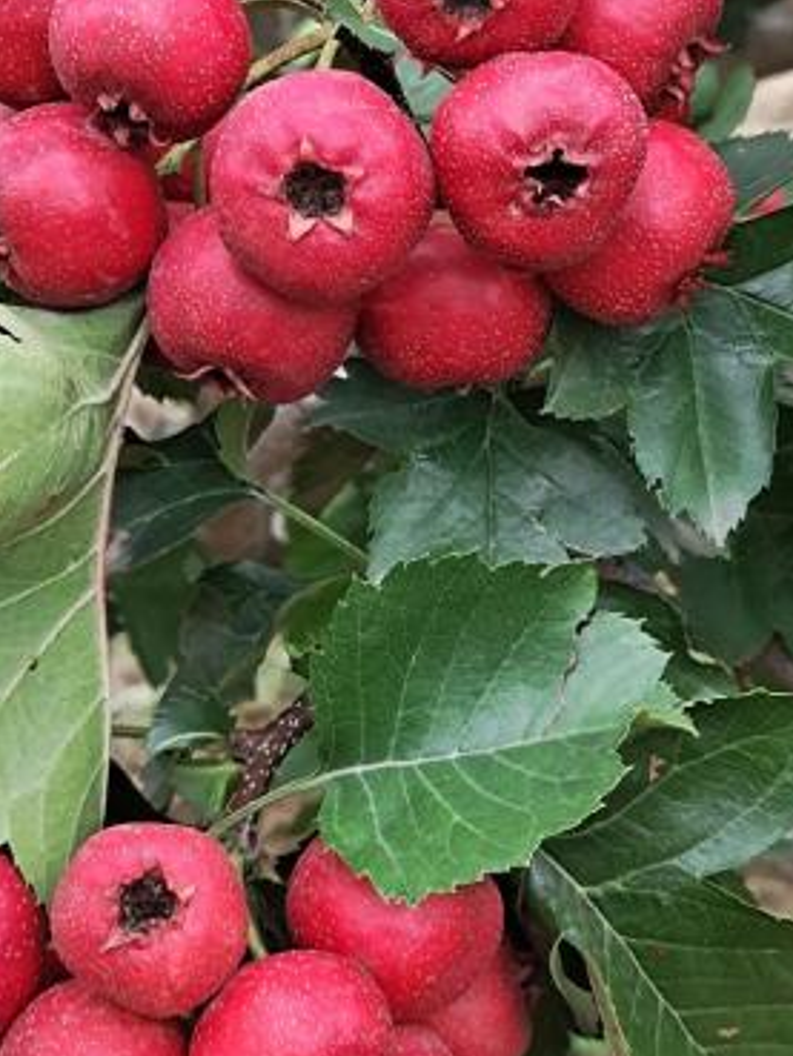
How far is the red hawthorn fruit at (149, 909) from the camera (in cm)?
22.3
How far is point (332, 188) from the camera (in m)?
0.208
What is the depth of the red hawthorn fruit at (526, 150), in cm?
20.9
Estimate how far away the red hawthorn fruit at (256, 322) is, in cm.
22.2
